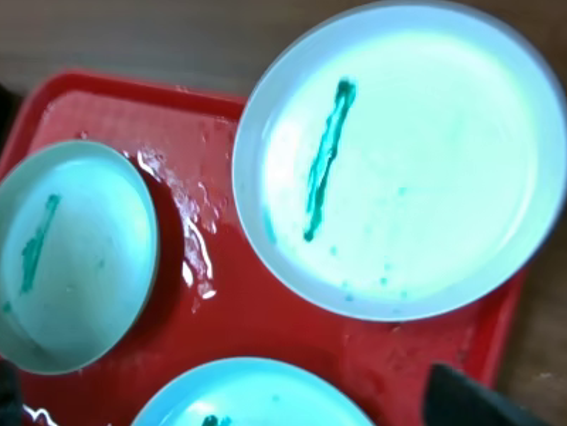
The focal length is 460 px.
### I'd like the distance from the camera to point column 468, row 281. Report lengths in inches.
As far as I can tell, point column 468, row 281 is 10.4 in from the camera.

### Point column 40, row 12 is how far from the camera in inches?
The camera is separated from point column 40, row 12 by 17.4 in.

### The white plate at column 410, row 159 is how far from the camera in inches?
The distance between the camera and the white plate at column 410, row 159 comes out to 11.5 in.

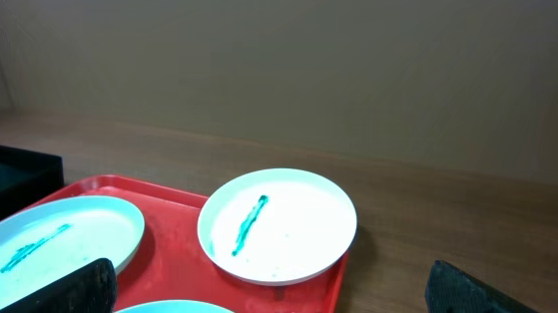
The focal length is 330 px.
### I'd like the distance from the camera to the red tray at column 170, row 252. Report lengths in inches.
As far as I can tell, the red tray at column 170, row 252 is 14.4 in from the camera.

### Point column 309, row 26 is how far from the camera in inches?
The camera is separated from point column 309, row 26 by 22.0 in.

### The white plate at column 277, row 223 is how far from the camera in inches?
The distance between the camera and the white plate at column 277, row 223 comes out to 15.6 in.

